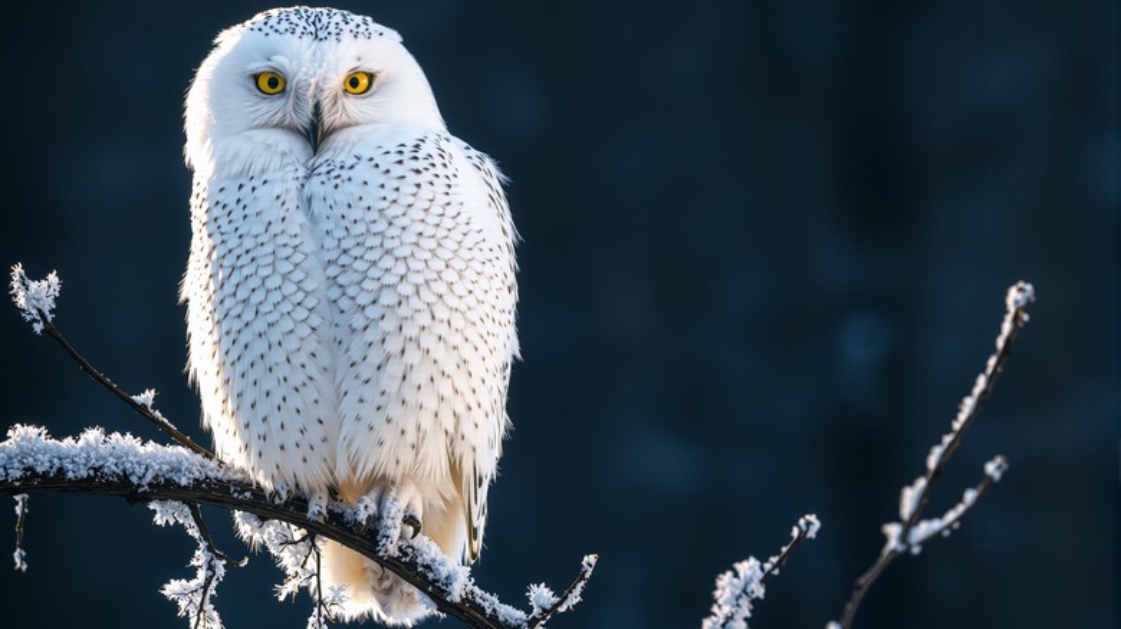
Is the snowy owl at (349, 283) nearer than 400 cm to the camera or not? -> Yes.
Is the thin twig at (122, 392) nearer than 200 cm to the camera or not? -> Yes.
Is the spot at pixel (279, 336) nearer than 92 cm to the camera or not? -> No.
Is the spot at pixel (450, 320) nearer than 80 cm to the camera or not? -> No.
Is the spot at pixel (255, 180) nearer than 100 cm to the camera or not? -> No.
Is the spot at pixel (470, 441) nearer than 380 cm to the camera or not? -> Yes.
